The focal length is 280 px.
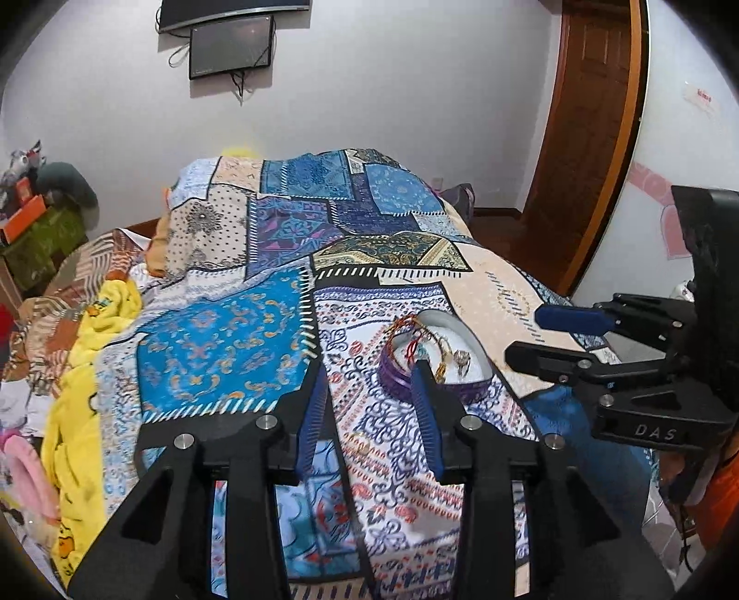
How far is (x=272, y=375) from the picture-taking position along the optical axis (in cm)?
24.9

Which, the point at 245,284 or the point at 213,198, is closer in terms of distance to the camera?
the point at 245,284

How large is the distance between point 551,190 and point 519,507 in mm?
2167

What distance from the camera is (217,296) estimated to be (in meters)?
0.43

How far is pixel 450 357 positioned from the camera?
0.822 feet

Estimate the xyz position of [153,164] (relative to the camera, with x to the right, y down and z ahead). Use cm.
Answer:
(-112.8, -69.4, 103.4)

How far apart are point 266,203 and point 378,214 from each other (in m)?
0.28

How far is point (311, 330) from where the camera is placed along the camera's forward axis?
286mm

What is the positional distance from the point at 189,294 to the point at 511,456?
1.716 feet

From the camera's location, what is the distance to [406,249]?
0.41 m

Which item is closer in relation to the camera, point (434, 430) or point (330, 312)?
point (434, 430)

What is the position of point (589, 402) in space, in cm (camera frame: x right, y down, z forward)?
(8.6, 4.1, 8.1)

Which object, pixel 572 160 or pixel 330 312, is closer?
pixel 330 312

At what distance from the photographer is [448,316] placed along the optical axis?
0.934 ft

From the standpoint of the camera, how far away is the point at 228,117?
1.07m

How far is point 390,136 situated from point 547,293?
1399 millimetres

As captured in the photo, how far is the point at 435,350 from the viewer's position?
0.26 metres

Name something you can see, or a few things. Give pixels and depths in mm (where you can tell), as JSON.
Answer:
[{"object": "yellow blanket", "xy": [88, 369]}, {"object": "wooden door", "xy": [596, 134]}, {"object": "small gold ring", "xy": [358, 439]}, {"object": "box", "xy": [476, 342], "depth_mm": 257}]
